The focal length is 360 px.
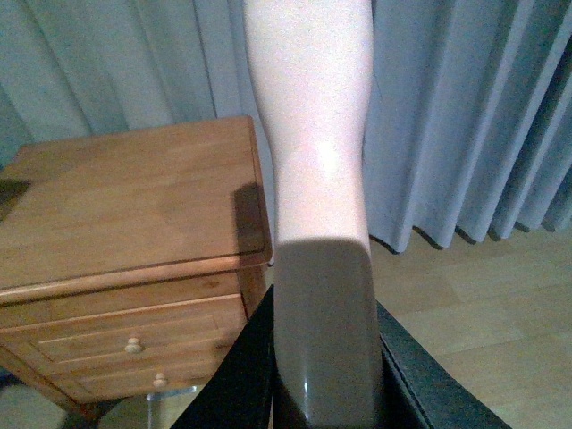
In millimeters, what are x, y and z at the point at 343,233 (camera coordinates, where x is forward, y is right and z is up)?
(80, 13, -3)

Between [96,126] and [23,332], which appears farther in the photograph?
[96,126]

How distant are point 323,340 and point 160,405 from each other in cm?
86.5

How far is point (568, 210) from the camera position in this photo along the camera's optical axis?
1.13m

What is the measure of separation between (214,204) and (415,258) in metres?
0.77

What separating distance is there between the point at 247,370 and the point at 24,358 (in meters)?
0.70

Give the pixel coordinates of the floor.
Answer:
(483,295)

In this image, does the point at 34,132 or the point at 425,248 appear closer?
the point at 34,132

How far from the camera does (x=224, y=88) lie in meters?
0.73

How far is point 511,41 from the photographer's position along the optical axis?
2.290ft

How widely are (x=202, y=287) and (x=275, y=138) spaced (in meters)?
0.46

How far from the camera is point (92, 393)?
0.71 metres

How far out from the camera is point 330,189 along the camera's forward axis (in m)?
0.08

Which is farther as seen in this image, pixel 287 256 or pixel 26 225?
pixel 26 225

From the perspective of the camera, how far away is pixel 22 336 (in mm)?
539

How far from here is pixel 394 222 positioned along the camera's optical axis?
1.05 meters

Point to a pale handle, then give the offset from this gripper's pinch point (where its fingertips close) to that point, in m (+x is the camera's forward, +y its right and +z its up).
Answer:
(312,134), offset (-0.011, -0.001, 0.044)

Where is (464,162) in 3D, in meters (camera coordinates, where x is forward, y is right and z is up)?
(0.898, 0.454, 0.142)

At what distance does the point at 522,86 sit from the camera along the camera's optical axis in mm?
801
